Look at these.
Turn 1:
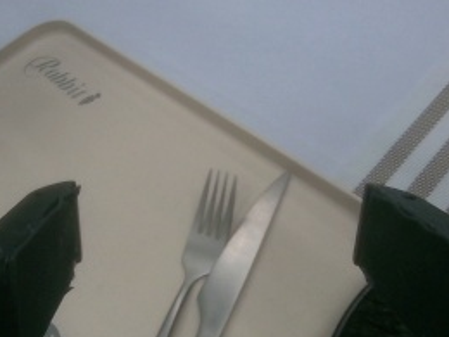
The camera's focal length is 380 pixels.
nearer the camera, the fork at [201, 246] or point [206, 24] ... The fork at [201, 246]
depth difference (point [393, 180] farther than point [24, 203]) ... 16.4 centimeters
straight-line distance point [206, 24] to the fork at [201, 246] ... 22.0 centimeters
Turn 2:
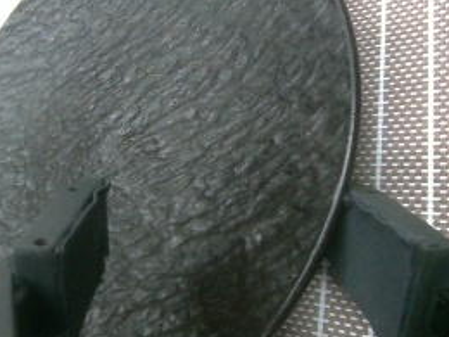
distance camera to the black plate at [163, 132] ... 14.0 centimeters
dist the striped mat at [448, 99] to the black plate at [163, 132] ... 9.0 centimeters
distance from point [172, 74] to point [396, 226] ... 10.2 centimeters
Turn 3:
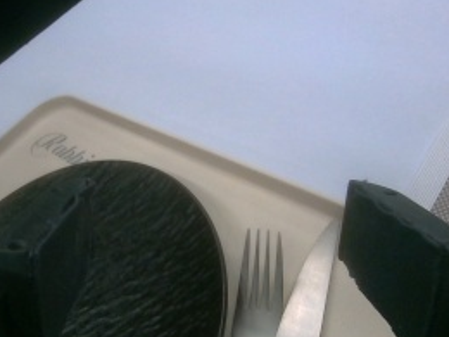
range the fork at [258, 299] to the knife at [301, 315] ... 2.3 centimeters
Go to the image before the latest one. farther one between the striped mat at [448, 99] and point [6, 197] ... Point [6, 197]
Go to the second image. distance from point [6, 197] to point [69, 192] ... 9.9 centimeters
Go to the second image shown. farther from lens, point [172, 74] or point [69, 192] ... Point [172, 74]
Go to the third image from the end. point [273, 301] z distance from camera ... 20.7 centimeters
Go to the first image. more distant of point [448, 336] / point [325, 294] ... Point [325, 294]
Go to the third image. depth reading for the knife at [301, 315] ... 18.7 centimeters
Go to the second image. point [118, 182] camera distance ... 14.3 centimeters
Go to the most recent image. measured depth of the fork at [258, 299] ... 19.7 centimeters
